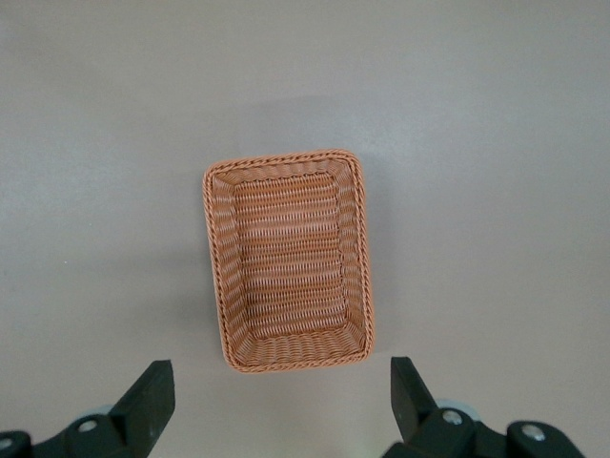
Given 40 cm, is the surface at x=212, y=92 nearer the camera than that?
No
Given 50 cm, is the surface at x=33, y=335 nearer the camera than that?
No
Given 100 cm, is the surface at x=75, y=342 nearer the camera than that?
Yes
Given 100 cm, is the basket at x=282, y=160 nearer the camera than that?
Yes
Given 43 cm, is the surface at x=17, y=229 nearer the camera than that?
No
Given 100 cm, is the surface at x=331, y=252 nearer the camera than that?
Yes
